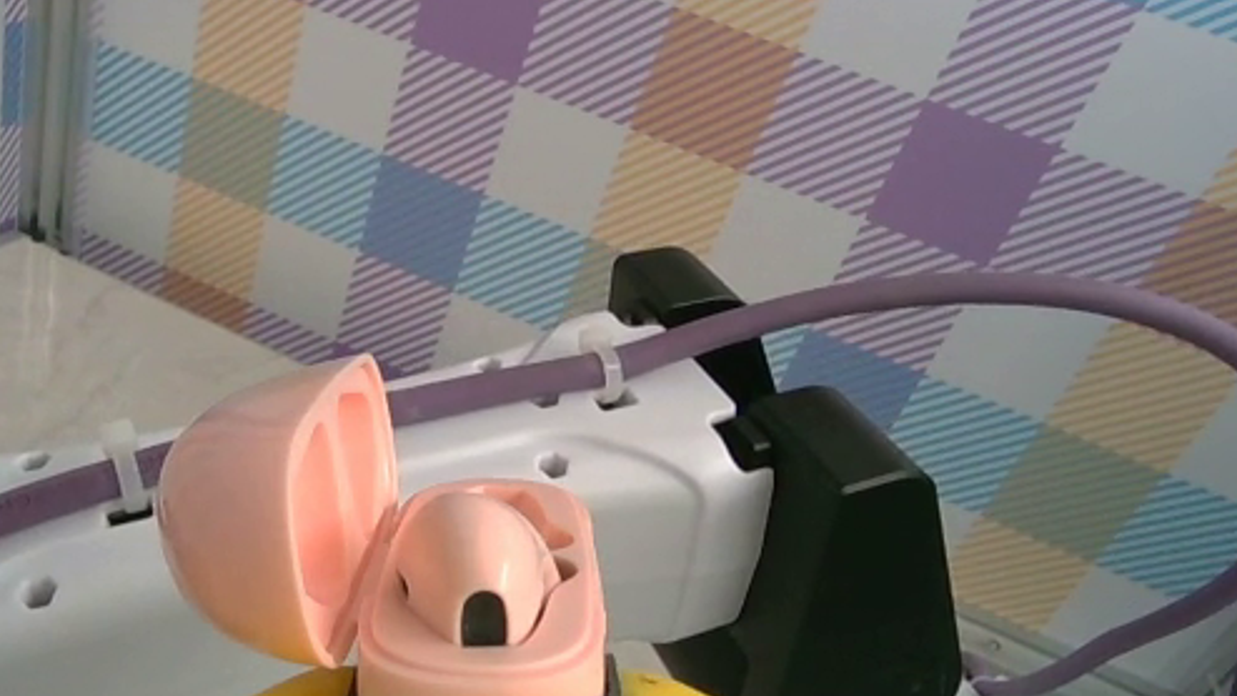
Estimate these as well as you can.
Q1. Would turning the camera right reduce the error in centring the lid?
A1. no

Q2. If I'm looking into the lens and want the lid moved next to the earbud @ <479, 574>, do I move it to my right or left?
A2. left

Q3. Turn this picture through a half turn: is the pink case @ <289, 539> then on the right or left of it?
A3. right

